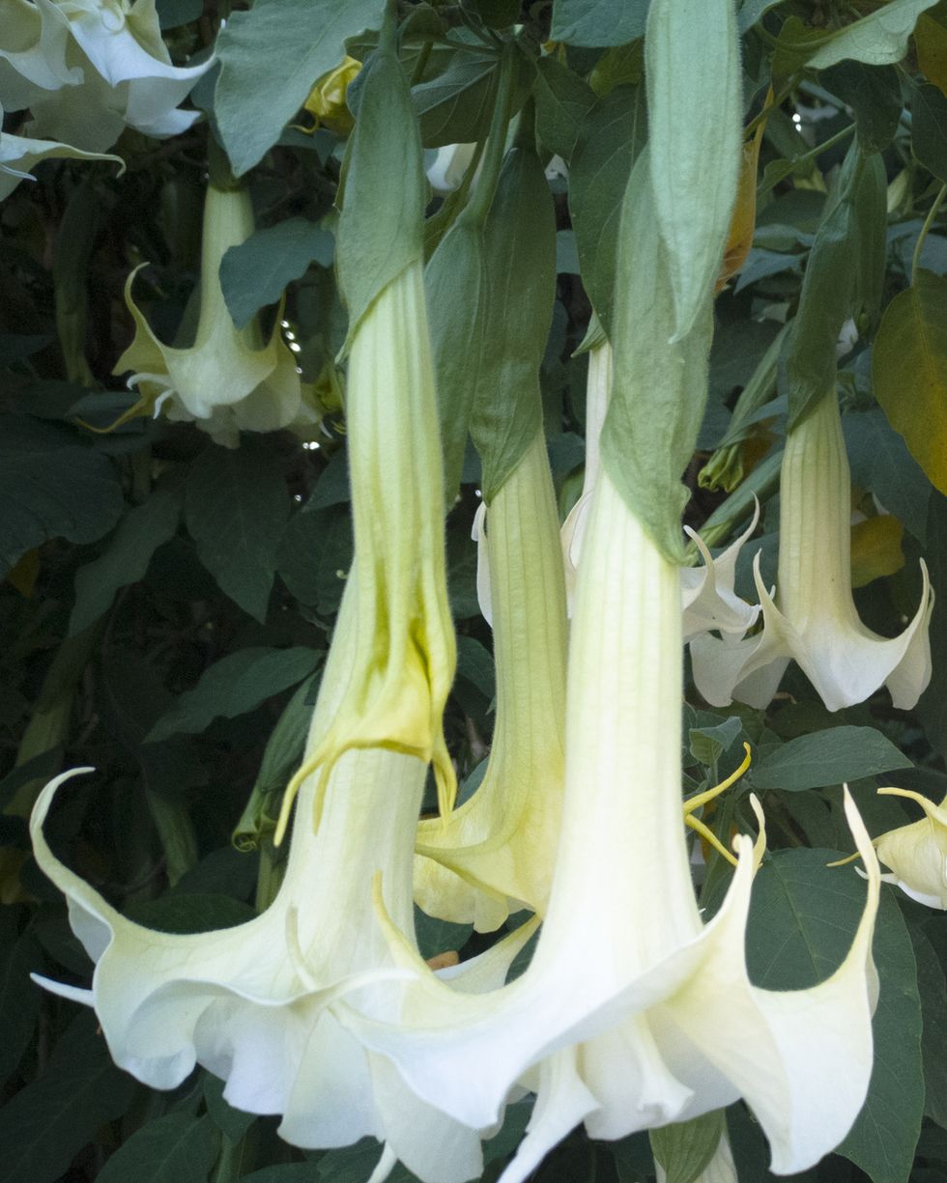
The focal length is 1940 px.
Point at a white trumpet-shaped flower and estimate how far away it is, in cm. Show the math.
Location: (525, 726)
Edges: (485, 929), (542, 436)
Span in pixels = sqrt((542 - 485)^2 + (929 - 436)^2) = 496 px
Actual span ≈ 16.7 cm
Depth = focal length * actual span / span in pixels = 1940 * 16.7 / 496 = 65.3 cm
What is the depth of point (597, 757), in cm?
56.4
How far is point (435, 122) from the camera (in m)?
0.75
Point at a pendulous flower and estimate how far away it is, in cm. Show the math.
Location: (816, 597)
Edges: (827, 708), (830, 390)
Span in pixels = sqrt((830 - 827)^2 + (708 - 390)^2) = 318 px
Actual span ≈ 14.3 cm
Depth = focal length * actual span / span in pixels = 1940 * 14.3 / 318 = 87.2 cm
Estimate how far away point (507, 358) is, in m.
0.70
